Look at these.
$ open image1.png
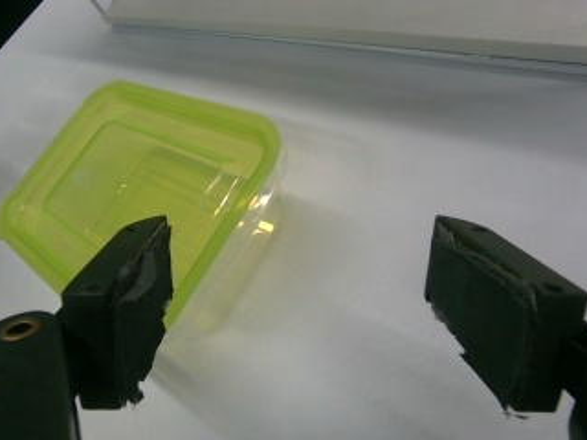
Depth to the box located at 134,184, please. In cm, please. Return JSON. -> {"estimate_cm": 19.1}
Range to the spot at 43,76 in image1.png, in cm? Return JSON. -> {"estimate_cm": 38.0}
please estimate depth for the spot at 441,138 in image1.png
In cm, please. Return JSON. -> {"estimate_cm": 19.6}
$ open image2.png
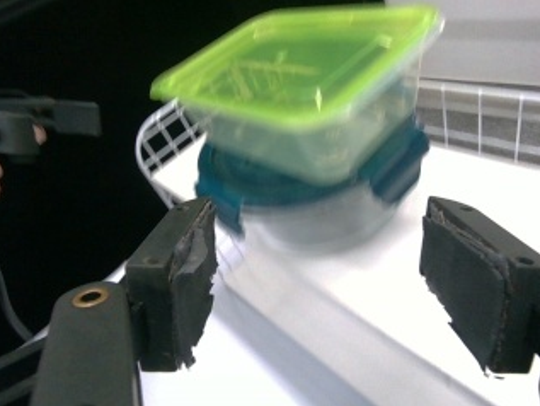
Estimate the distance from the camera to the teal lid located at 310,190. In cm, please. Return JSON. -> {"estimate_cm": 19.7}
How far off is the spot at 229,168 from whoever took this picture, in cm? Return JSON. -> {"estimate_cm": 22.6}
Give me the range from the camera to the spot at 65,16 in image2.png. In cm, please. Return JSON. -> {"estimate_cm": 102.4}
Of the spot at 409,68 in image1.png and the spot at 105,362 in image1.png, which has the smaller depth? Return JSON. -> {"estimate": "spot at 105,362 in image1.png"}
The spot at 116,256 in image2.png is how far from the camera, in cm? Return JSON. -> {"estimate_cm": 136.9}
